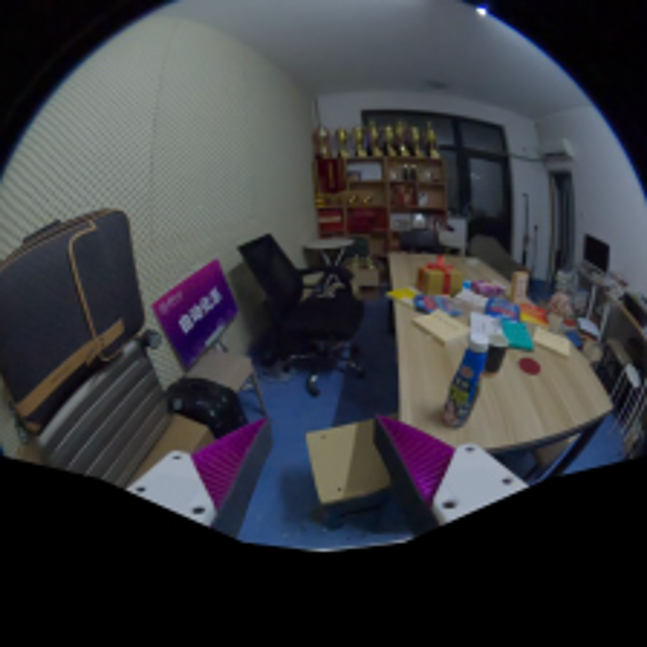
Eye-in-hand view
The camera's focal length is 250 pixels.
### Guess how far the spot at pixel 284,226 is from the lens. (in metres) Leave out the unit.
2.396

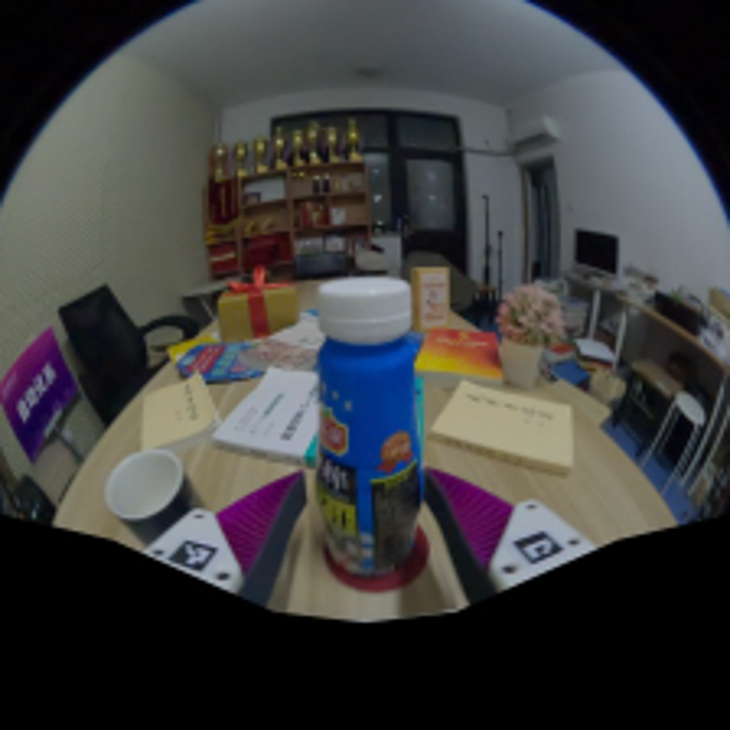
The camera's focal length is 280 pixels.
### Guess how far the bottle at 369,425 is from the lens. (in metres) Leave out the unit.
0.118

